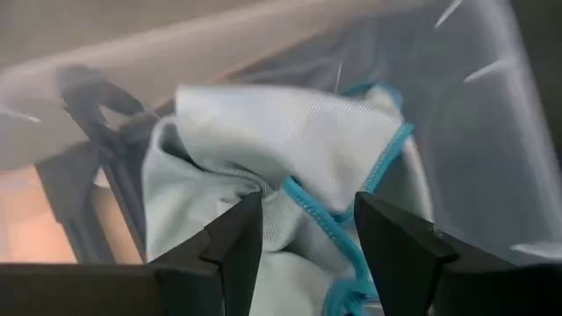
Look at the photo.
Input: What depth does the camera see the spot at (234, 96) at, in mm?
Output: 153 millimetres.
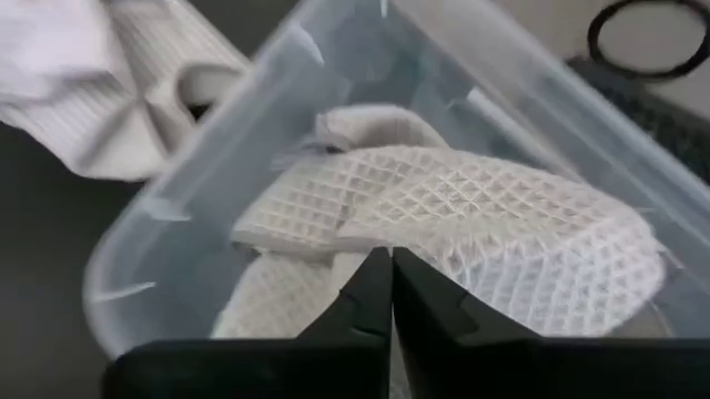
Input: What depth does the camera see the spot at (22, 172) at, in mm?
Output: 288 millimetres.
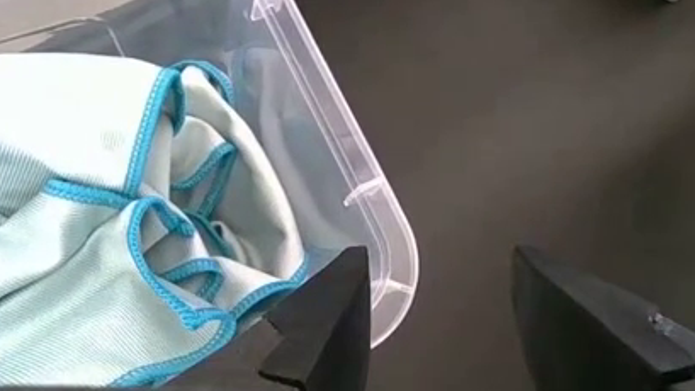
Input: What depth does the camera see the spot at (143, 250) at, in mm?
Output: 227 millimetres.
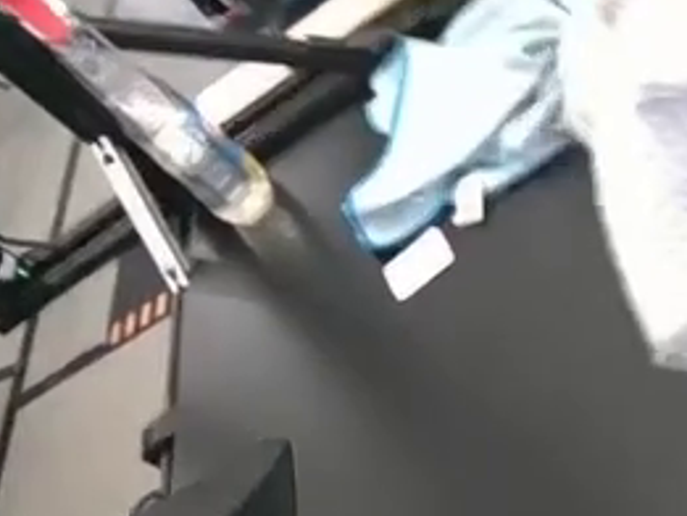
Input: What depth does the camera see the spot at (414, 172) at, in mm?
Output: 611 millimetres.
